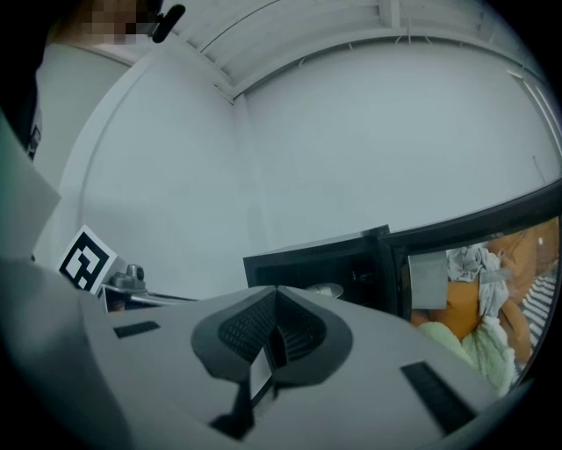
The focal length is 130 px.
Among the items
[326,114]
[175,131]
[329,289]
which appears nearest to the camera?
[329,289]

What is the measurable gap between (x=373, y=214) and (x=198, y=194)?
3.120 feet

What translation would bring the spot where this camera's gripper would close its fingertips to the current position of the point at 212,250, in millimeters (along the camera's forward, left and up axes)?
(538, 353, -91)

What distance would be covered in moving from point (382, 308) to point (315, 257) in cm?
17.1

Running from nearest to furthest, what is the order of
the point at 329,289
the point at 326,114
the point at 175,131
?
the point at 329,289, the point at 175,131, the point at 326,114

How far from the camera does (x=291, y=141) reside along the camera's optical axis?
0.840m

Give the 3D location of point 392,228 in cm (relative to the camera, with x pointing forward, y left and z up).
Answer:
(57.7, -59.2, -2.4)

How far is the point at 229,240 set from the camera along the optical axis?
762 mm

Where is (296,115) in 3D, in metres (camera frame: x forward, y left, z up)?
(0.834, -0.118, 0.812)

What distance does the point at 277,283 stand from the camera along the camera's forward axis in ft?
1.370

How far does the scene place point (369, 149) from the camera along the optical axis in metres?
0.626

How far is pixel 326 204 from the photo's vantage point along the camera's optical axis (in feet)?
2.411

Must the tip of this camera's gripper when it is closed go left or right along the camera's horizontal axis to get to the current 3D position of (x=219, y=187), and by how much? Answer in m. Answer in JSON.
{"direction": "left", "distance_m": 0.385}

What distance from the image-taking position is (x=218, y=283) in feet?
2.029

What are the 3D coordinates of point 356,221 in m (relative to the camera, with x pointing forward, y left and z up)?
(0.663, -0.409, 0.013)

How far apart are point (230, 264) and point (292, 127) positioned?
1012mm

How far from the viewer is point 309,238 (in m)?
0.767

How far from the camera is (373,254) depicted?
0.229 metres

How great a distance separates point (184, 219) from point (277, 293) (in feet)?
2.131

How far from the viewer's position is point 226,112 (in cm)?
100.6

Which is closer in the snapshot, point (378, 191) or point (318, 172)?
point (378, 191)

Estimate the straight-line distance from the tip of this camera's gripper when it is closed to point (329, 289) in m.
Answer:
0.344

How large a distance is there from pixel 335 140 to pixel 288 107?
521 millimetres

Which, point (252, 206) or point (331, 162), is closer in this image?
point (331, 162)

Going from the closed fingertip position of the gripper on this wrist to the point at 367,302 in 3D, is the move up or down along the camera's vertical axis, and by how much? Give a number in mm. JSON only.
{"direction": "down", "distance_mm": 145}

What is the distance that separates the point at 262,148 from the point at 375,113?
2.736ft

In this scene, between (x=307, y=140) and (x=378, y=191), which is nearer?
(x=378, y=191)
